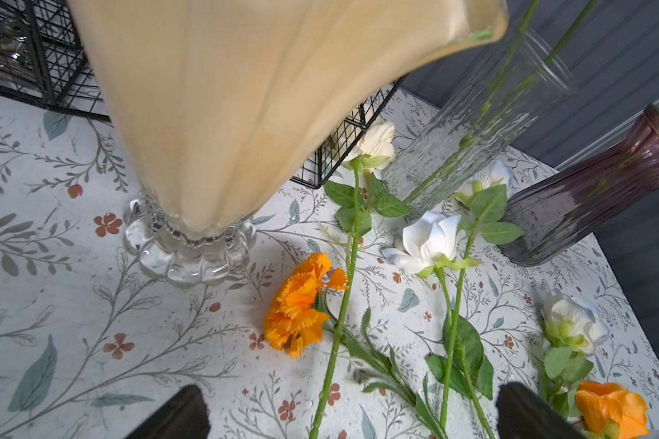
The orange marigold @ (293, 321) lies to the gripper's left.
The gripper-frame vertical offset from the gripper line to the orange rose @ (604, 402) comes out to 23.0 cm down.
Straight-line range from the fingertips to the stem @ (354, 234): 20.1 cm.
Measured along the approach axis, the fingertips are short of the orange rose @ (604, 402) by 15.7 cm.
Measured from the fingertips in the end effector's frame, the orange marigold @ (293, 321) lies 3.8 cm left, 6.0 cm down and 9.6 cm forward.
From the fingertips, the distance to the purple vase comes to 41.1 cm.
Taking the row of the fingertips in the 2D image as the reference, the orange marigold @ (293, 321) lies above it.
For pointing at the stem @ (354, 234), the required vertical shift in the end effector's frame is down.
